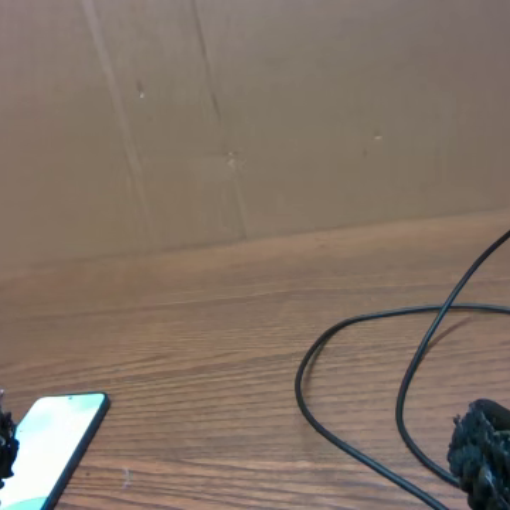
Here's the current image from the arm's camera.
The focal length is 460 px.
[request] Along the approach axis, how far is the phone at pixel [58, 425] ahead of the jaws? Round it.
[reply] The phone at pixel [58, 425] is 21 centimeters ahead.
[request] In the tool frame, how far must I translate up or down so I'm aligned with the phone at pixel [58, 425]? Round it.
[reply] It's 22 centimeters down.
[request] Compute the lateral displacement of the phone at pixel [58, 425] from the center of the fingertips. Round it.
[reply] 15 centimeters left.
